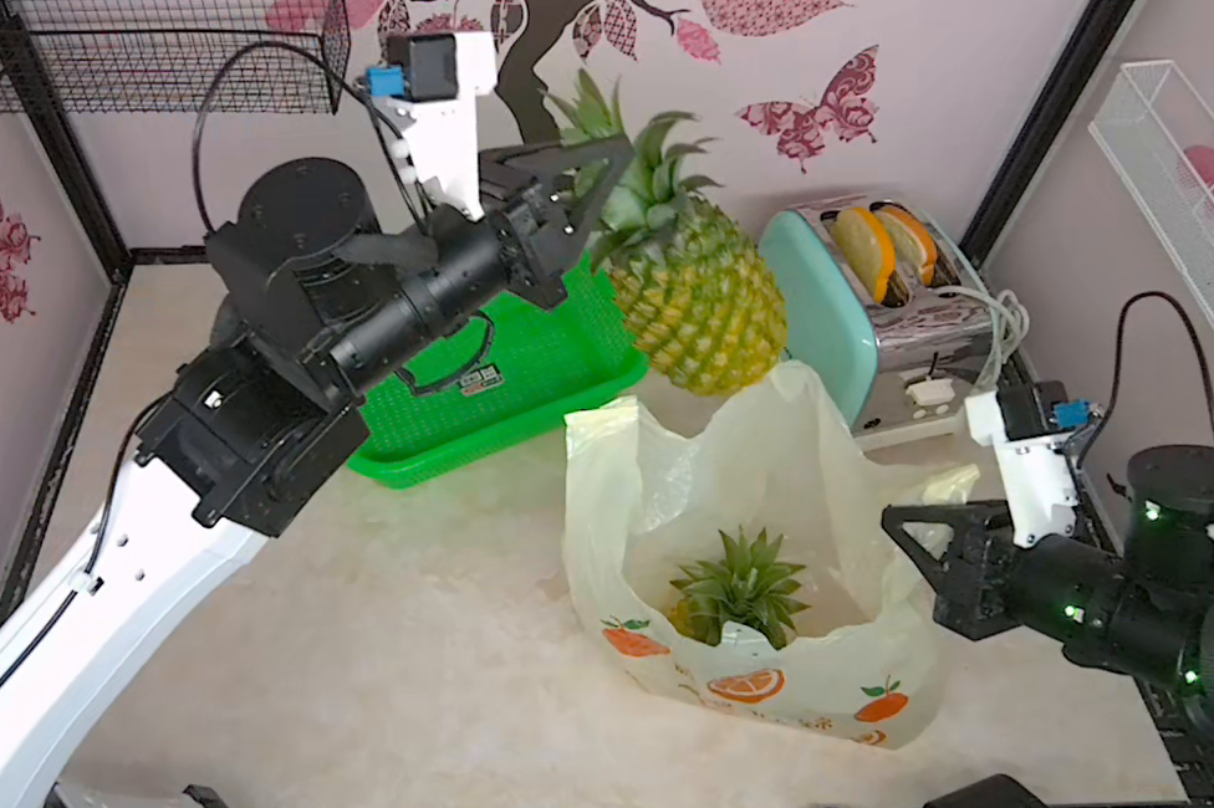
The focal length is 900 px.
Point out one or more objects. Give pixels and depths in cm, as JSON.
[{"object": "yellow bread slice in toaster", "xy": [863, 240], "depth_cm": 96.5}, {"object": "orange bread slice in toaster", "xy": [916, 243], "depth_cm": 96.6}]
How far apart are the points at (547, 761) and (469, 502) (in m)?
0.282
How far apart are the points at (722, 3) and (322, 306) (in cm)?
77.6
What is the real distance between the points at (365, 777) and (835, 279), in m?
0.675
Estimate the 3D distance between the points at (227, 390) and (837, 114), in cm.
93.6
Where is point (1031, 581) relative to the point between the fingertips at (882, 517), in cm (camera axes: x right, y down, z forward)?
3.8, 1.4, -11.0
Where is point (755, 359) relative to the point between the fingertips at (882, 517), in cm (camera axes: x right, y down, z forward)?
-10.0, -10.9, -5.0
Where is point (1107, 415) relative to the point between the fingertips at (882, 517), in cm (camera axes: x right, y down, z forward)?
7.5, -8.0, -11.7
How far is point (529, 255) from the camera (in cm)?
44.7
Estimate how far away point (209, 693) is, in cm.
87.5
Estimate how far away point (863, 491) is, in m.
0.996
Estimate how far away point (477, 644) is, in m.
0.902
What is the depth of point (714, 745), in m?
0.830
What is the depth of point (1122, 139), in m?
0.949
